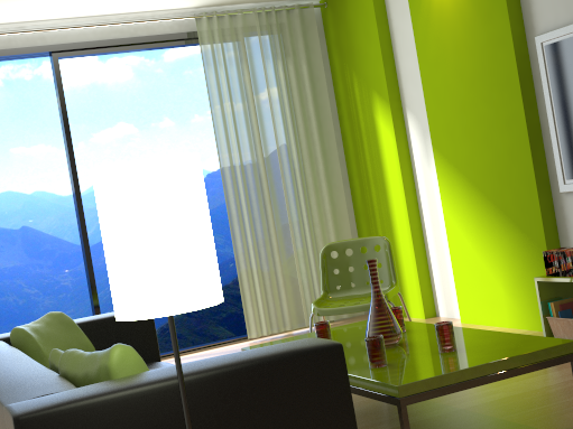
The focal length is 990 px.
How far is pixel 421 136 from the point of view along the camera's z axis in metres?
7.29

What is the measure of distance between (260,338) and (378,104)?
6.74ft

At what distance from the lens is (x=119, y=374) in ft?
10.1

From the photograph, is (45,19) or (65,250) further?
(65,250)

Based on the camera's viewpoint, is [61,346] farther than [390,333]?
Yes

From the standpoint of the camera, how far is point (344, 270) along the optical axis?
612 cm

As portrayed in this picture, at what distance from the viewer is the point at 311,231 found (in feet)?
26.1

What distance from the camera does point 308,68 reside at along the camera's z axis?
8014 millimetres

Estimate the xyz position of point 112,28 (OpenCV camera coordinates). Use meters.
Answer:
(-1.33, -1.42, 7.57)

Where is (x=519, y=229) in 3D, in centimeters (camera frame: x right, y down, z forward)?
(145, 9, 619)

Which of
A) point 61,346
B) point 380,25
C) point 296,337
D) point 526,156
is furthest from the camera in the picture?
point 380,25

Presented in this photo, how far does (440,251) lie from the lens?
7.31 meters

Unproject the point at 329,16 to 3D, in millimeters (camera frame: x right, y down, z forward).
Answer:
(349, -1625, 8121)

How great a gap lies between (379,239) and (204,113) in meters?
8.06

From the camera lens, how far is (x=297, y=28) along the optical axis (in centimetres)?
801

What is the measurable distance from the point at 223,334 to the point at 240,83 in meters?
6.64

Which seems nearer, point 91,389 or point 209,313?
point 91,389

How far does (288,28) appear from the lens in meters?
7.97

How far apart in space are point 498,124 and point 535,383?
198cm

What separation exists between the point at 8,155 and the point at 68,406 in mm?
11052

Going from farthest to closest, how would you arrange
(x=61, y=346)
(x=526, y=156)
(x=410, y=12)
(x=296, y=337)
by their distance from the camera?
(x=410, y=12)
(x=526, y=156)
(x=296, y=337)
(x=61, y=346)

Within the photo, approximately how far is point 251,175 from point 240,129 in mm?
373

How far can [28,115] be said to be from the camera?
13388 mm
